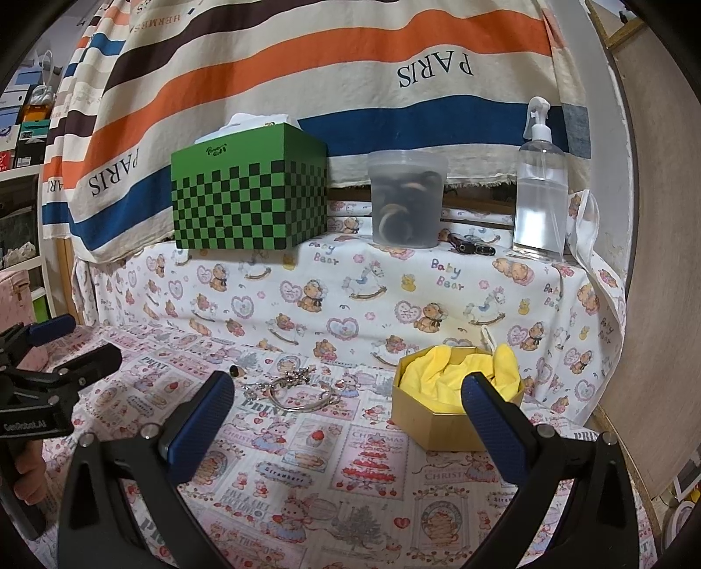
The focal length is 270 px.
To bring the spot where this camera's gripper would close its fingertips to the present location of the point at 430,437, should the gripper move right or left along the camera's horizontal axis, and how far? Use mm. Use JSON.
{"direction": "right", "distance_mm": 63}

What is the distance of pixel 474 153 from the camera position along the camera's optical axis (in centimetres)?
26.9

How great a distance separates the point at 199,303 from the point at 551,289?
1.471 feet

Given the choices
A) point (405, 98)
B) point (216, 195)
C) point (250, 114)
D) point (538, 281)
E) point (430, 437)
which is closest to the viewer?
point (430, 437)

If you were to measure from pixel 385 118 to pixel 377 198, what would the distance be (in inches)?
5.48

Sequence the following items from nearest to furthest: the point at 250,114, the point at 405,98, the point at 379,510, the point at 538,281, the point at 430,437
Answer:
the point at 379,510 → the point at 430,437 → the point at 538,281 → the point at 405,98 → the point at 250,114

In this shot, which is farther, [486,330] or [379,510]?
[486,330]

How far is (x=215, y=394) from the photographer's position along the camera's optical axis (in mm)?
83

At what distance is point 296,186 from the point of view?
0.878 ft

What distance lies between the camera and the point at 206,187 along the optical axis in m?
0.260

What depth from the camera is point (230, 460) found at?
17.0 centimetres

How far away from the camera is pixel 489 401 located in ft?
0.258

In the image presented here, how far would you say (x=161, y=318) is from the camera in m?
0.386

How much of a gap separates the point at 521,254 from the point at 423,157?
0.156 meters

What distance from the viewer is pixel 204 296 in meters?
0.337

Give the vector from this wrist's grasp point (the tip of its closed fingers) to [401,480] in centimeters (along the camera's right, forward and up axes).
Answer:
(3.8, 3.4, -10.2)

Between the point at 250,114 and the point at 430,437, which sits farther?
the point at 250,114

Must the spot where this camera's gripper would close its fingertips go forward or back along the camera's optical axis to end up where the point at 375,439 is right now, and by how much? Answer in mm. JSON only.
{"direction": "forward", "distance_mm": 77}

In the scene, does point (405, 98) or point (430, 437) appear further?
point (405, 98)

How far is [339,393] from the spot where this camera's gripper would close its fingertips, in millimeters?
156

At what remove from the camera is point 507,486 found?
140 mm

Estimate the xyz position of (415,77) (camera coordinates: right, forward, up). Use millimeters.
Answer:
(89, 261, 289)

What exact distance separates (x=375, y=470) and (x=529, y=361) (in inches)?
8.79

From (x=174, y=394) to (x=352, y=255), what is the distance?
0.817 ft

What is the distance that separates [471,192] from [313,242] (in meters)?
0.283

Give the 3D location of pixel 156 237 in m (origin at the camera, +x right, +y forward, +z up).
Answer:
(-0.317, 0.353, 0.095)

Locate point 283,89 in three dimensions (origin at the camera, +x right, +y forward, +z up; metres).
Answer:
(-0.095, 0.298, 0.300)
